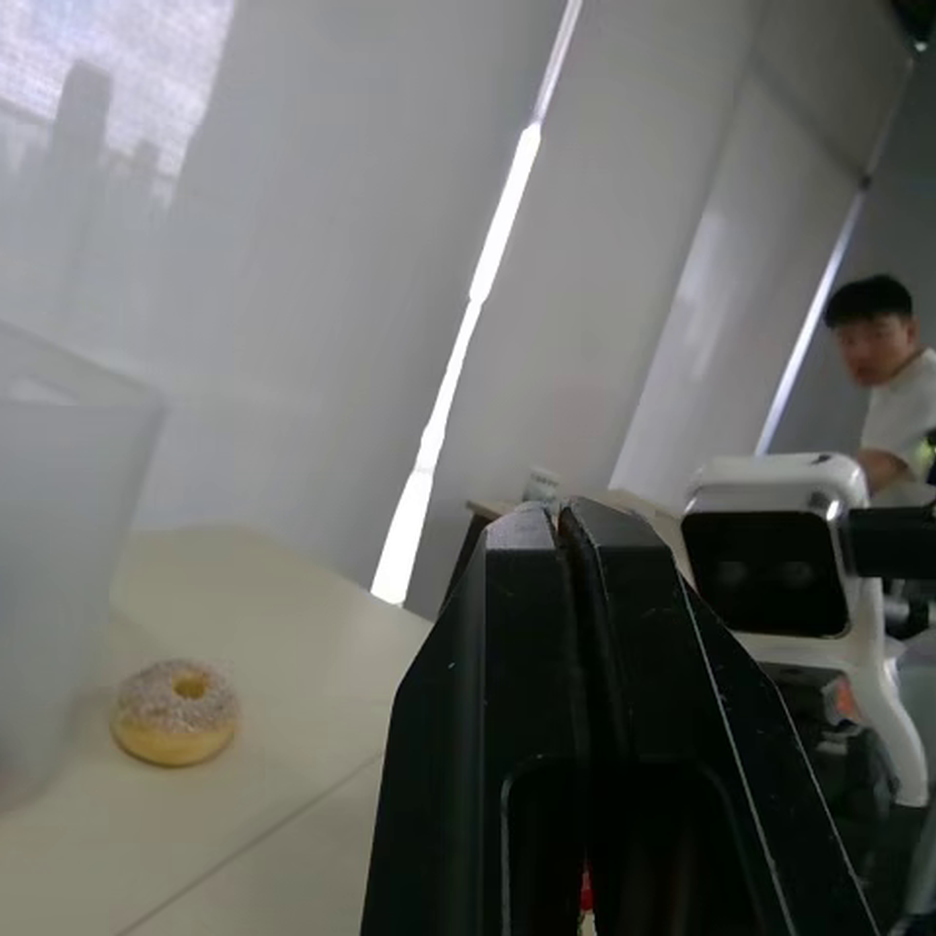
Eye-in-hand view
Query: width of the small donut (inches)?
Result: 3.0
